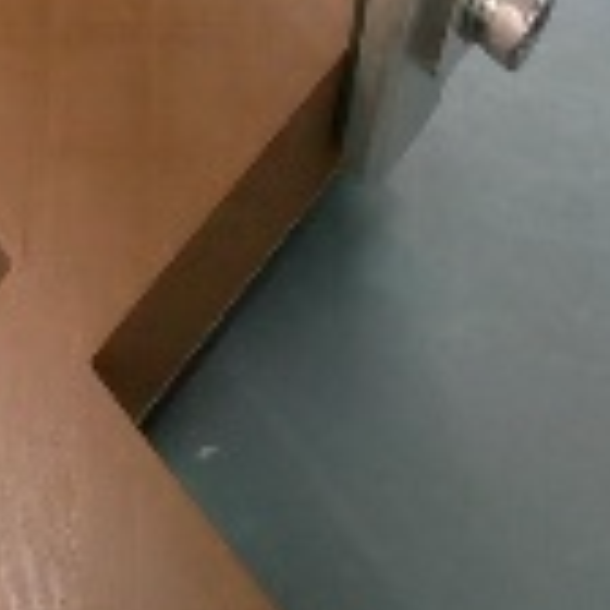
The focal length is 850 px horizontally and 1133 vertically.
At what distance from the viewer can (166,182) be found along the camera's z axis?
115 mm

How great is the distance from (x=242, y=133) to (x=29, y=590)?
5.3 cm

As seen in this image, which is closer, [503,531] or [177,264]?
[177,264]

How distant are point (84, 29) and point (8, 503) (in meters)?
0.05

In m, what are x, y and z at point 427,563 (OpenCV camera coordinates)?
(0.018, 0.029, 0.136)

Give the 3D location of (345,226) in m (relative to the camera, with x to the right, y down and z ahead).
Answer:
(0.007, -0.011, 0.152)

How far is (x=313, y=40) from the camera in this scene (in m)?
0.12

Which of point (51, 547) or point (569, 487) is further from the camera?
point (569, 487)

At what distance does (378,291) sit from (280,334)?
18mm

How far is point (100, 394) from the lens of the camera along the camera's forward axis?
0.10 meters

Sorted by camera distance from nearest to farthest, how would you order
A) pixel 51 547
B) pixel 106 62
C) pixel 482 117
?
pixel 51 547 < pixel 106 62 < pixel 482 117

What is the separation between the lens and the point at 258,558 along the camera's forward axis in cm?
13.2

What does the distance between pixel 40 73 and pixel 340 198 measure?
0.06 m

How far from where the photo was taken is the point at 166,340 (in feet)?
0.41

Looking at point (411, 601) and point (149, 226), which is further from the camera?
point (411, 601)

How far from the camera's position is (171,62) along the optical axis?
0.12 m

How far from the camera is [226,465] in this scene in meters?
0.14

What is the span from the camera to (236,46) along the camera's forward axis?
0.12 m

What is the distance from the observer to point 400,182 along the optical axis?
0.16 m

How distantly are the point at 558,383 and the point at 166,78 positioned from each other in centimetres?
7.5

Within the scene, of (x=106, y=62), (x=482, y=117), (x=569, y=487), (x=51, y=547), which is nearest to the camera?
(x=51, y=547)

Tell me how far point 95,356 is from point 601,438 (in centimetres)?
8.4

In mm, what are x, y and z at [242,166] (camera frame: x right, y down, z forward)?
(-9, -14, 117)
